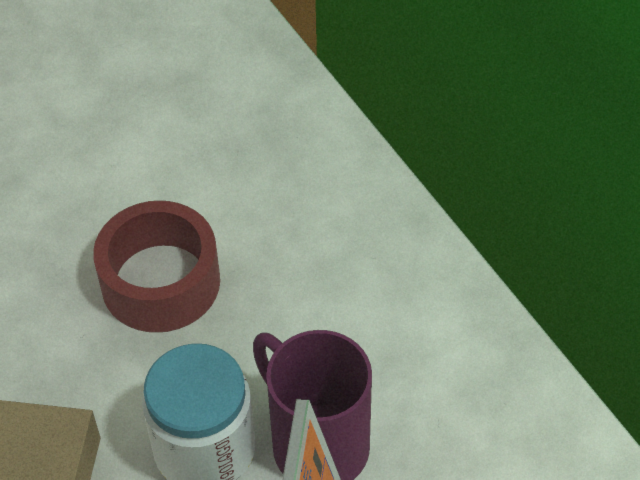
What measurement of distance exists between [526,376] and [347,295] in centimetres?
16.2

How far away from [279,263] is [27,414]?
10.02 inches

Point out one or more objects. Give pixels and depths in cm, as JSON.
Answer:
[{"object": "jar", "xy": [199, 414], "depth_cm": 98.6}, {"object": "mug", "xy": [328, 388], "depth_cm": 107.5}]

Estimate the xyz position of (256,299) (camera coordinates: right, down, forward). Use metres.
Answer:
(-0.053, 0.049, 1.161)

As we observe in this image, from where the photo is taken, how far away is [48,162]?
125.1 cm

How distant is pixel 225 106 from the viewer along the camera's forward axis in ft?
4.223

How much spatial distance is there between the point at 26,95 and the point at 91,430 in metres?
0.385

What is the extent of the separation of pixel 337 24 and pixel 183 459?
952 mm

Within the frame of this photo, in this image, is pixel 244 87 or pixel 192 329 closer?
pixel 192 329

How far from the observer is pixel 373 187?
1229 mm

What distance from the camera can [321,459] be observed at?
88.0cm

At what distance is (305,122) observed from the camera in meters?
1.274

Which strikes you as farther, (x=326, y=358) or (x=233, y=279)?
(x=233, y=279)

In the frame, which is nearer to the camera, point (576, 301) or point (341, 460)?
point (341, 460)

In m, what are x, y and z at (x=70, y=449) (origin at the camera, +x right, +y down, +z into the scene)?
(-0.184, 0.155, 1.030)

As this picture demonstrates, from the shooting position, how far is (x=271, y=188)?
48.42 inches

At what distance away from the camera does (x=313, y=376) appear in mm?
1061

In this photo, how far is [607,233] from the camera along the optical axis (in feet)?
4.745
